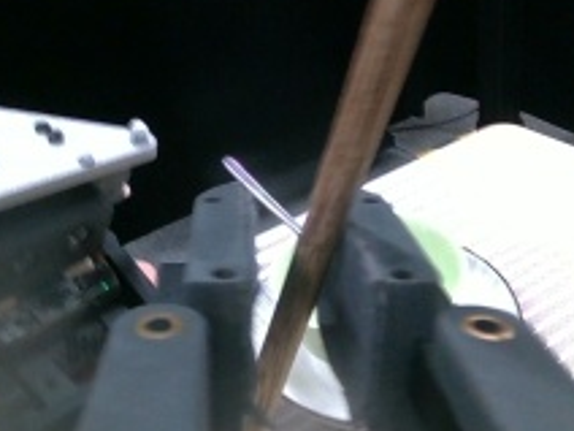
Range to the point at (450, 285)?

Its depth is about 0.374 meters.

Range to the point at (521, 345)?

Its depth is about 0.070 meters.

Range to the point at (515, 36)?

Its depth is about 1.555 meters.

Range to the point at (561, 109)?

Its depth is about 1.559 meters.

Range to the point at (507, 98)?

Its depth is about 1.655 meters.

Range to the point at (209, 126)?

Its depth is about 1.441 meters.

